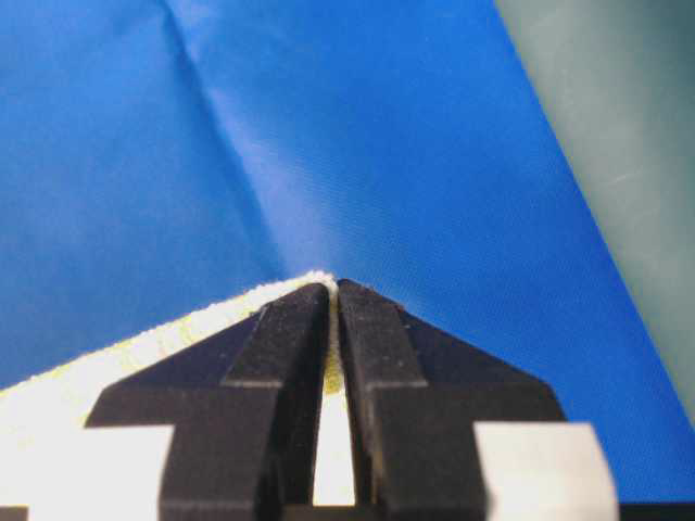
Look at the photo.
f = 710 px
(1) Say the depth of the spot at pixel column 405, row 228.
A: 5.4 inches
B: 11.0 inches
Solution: B
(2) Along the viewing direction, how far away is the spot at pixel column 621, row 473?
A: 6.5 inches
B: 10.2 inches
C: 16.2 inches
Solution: B
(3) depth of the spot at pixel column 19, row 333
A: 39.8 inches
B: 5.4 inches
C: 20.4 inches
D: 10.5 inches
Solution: D
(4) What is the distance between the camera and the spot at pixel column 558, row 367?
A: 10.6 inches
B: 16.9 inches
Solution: A
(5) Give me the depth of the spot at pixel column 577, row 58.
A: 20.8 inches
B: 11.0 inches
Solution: B
